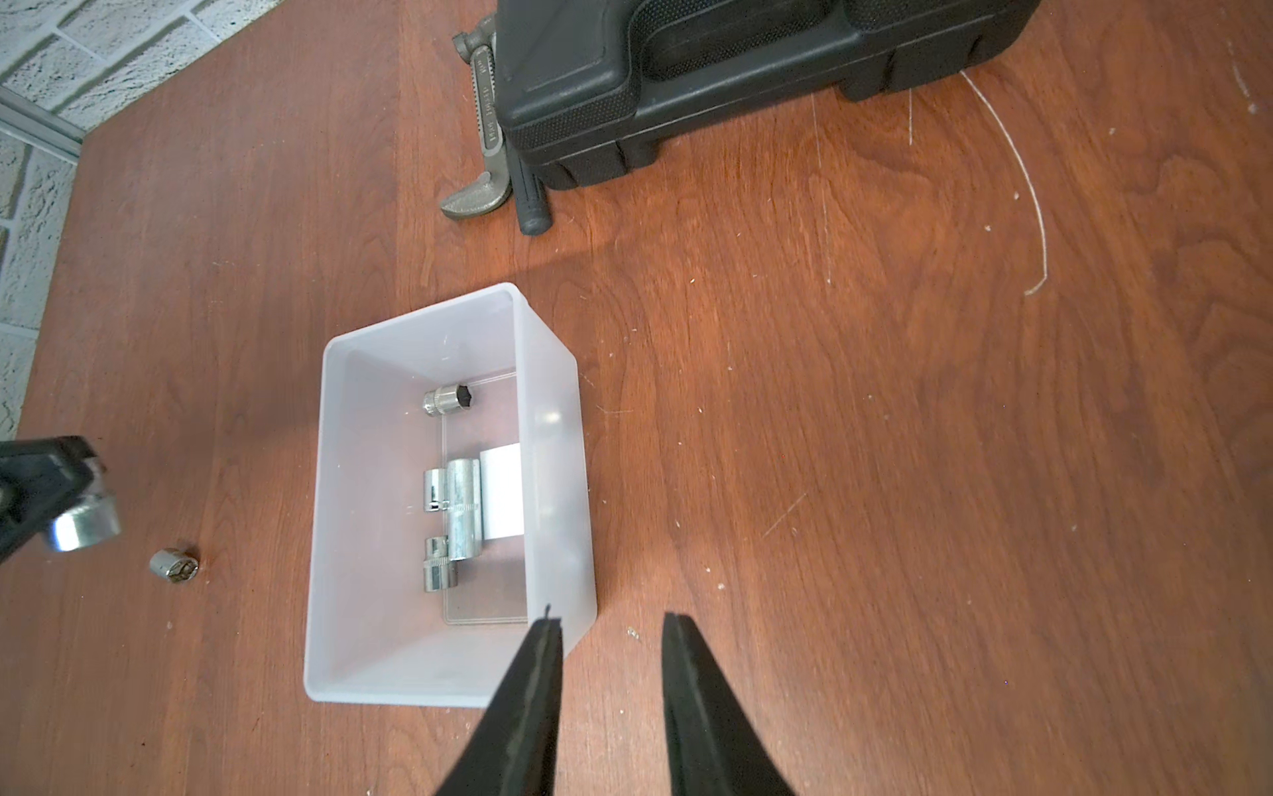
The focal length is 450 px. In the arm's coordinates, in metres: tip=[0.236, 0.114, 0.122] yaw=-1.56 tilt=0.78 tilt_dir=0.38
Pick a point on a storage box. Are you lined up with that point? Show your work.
Storage box: pixel (395, 648)
Spot straight below the gripper: (706, 576)
Gap right in the image ≈ -0.146 m
Gap up in the image ≈ -0.034 m
Image right, in the arm's axes = (cos(yaw), sin(yaw)) = (cos(-1.56), sin(-1.56)) = (0.011, -1.000)
Image up, in the arm's axes = (-sin(yaw), cos(yaw)) = (1.000, 0.011)
Move = gap right · image right + gap up · image up = -0.146 · (0.011, -1.000) + (-0.034) · (1.000, 0.011) = (-0.036, 0.146) m
Target = tip + move = (0.236, 0.114) + (-0.036, 0.146) = (0.200, 0.260) m
Length of the move = √((-0.036)² + 0.146²) = 0.150 m
Lined up (within 0.02 m)? 0.150 ≥ 0.02, so no
